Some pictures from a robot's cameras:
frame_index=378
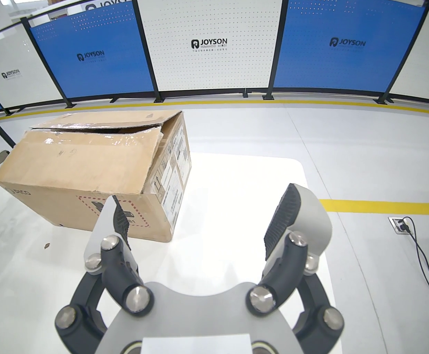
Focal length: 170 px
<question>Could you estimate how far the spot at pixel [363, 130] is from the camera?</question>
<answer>About 5.5 feet</answer>
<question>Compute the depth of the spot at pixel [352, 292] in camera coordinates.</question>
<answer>About 2.5 feet</answer>
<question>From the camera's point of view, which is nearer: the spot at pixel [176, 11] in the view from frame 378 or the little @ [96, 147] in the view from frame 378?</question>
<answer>The little @ [96, 147] in the view from frame 378</answer>
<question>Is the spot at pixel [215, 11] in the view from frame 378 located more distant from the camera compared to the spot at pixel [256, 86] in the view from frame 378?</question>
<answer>No</answer>
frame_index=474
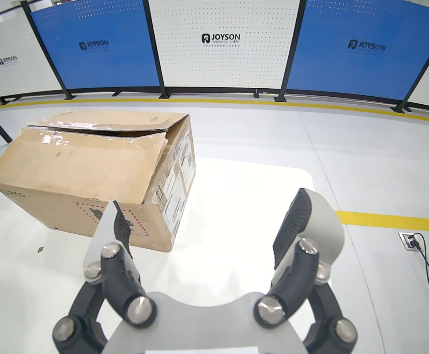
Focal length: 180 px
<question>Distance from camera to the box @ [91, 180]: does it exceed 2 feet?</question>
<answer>No</answer>
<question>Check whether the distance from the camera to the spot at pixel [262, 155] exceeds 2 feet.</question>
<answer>Yes</answer>
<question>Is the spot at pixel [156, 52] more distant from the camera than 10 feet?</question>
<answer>No</answer>
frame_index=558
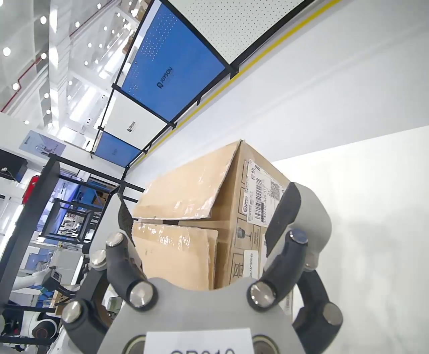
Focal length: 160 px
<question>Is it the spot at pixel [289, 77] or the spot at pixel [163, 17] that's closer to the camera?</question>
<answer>The spot at pixel [289, 77]</answer>
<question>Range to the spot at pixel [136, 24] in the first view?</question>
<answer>About 5.7 feet</answer>
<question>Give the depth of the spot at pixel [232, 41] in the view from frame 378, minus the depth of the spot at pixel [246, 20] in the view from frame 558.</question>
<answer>1.1 feet</answer>
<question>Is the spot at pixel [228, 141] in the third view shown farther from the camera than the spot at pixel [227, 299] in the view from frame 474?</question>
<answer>Yes</answer>
